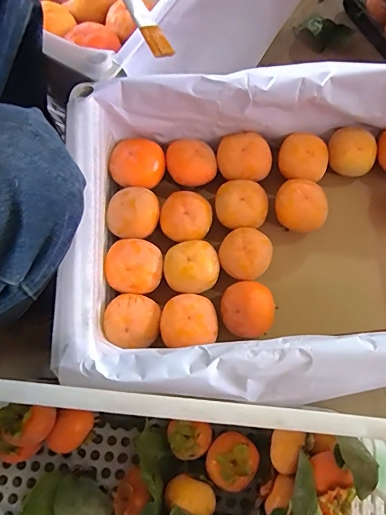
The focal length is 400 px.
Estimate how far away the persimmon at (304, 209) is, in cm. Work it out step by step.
Edges: (301, 179), (301, 233)
Physical span ~ 6.4 cm
Span in the image = 233 - 179 = 54 px
Depth = focal length * physical span / span in the image = 400 * 6.4 / 54 = 47.4 cm
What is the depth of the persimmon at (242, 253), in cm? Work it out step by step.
Edges: (218, 253), (272, 253)
Physical span ~ 6.2 cm
Span in the image = 272 - 218 = 54 px
Depth = focal length * physical span / span in the image = 400 * 6.2 / 54 = 45.9 cm
